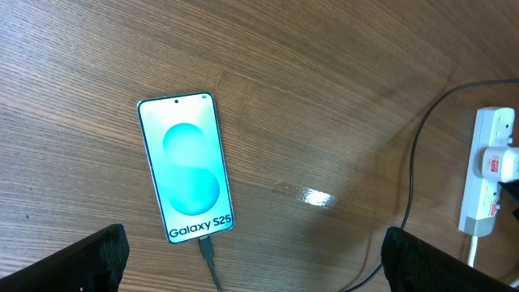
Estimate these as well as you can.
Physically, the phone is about 144 millimetres in length.
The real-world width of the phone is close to 69 millimetres.
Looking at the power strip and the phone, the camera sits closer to the phone.
